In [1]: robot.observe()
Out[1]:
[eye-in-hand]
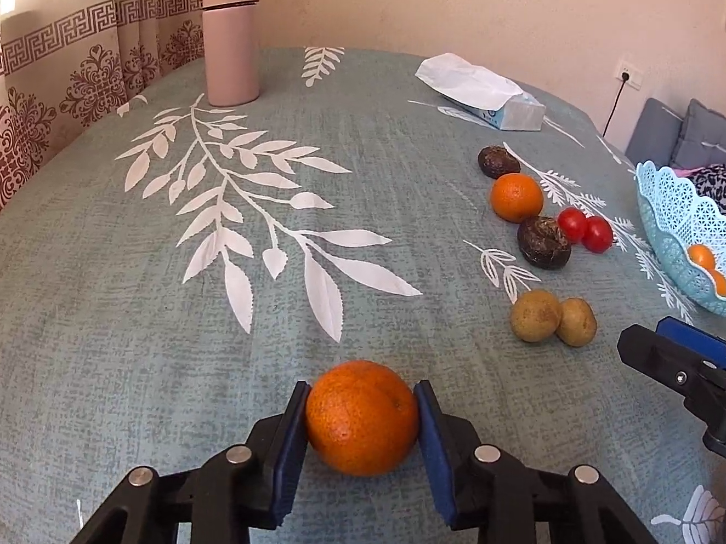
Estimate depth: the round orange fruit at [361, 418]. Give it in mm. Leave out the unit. 94
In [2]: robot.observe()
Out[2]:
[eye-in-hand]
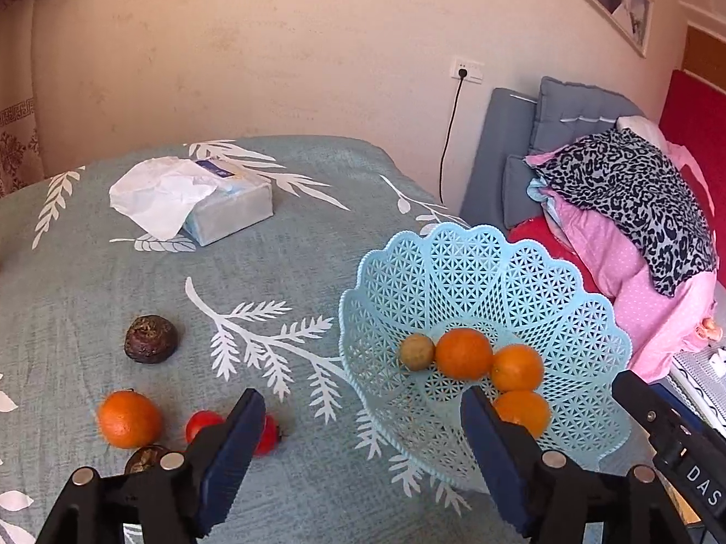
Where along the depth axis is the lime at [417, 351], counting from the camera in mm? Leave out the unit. 224
